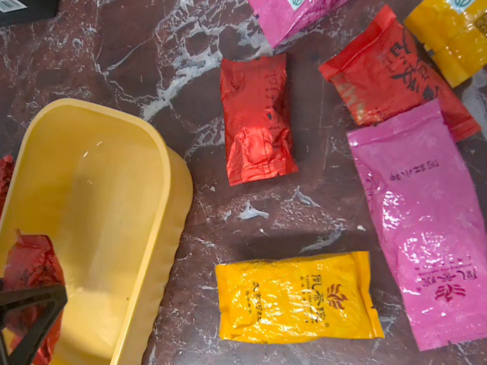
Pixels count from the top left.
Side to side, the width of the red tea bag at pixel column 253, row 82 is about five centimetres.
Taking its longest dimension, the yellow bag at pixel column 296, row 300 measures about eleven centimetres.
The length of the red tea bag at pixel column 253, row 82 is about nine centimetres.
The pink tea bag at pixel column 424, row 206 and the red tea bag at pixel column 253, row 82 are fifteen centimetres apart.
